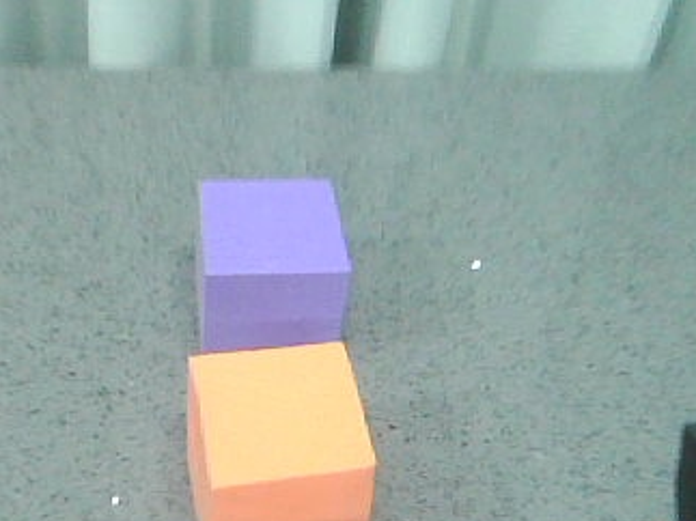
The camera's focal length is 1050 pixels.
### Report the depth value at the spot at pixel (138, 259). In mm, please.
It's about 508 mm away.

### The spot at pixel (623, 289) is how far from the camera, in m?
It's about 0.532 m away.

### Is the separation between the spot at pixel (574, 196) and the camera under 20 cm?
no

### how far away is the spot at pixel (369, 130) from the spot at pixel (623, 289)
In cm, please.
I get 17.0 cm.

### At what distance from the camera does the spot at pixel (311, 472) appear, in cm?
Its depth is about 35.4 cm.

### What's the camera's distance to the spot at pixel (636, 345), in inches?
Its depth is about 19.9 in.

